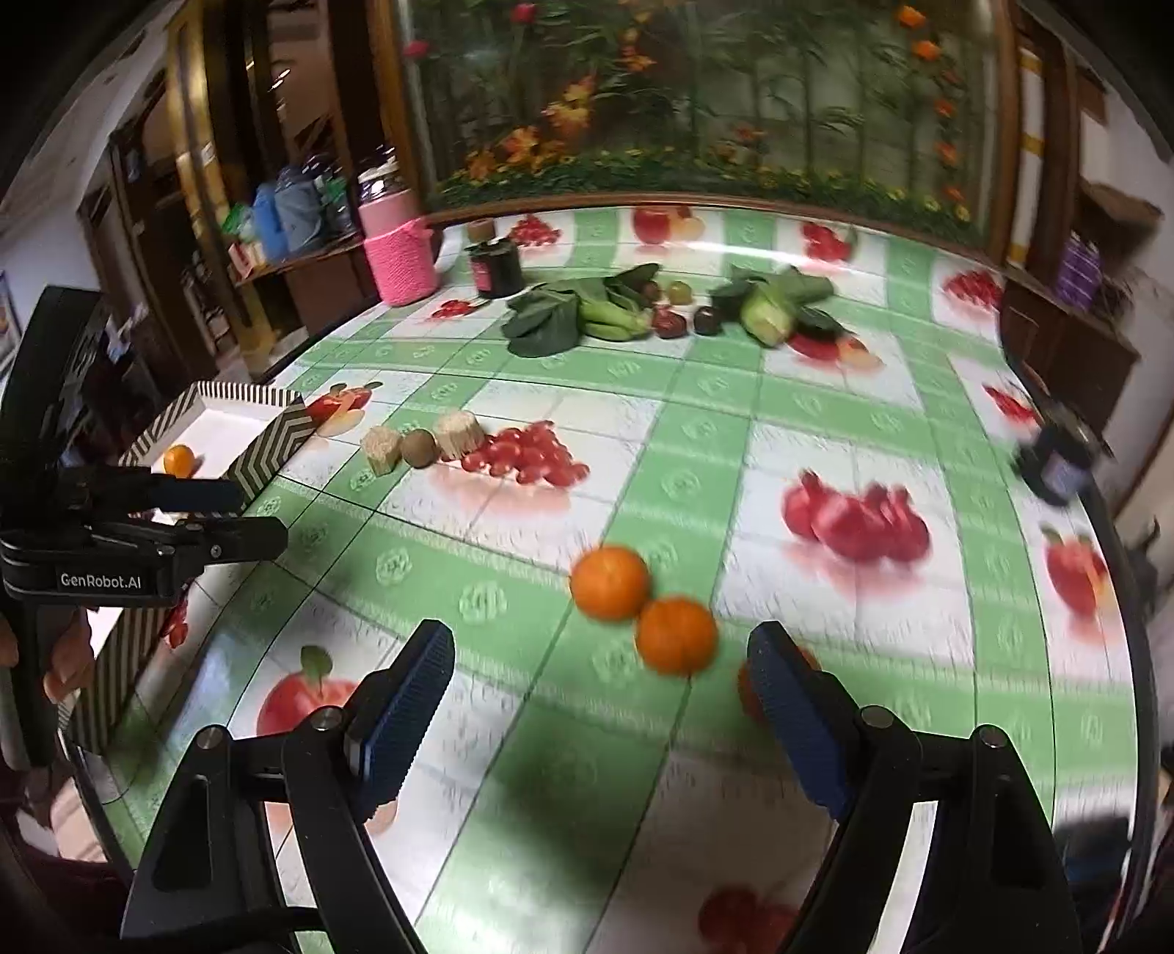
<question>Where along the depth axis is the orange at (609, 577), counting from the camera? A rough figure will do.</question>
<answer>The depth is 7 inches.</answer>
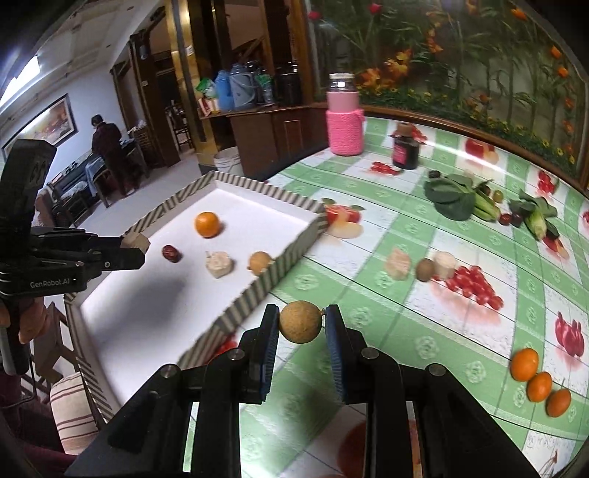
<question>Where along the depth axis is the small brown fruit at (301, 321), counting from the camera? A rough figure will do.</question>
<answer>The depth is 4 inches.</answer>
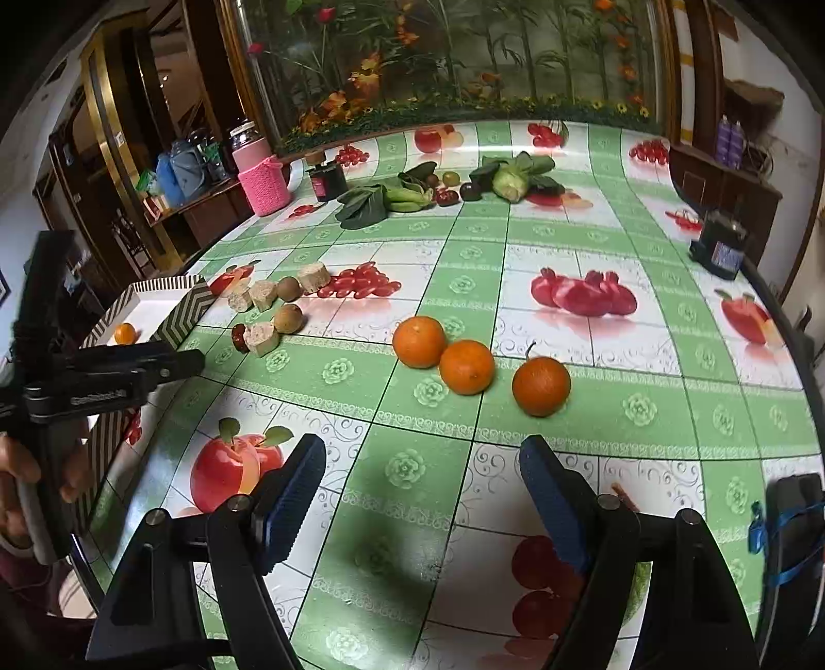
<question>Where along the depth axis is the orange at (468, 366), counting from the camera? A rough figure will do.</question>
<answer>The depth is 7 inches.</answer>
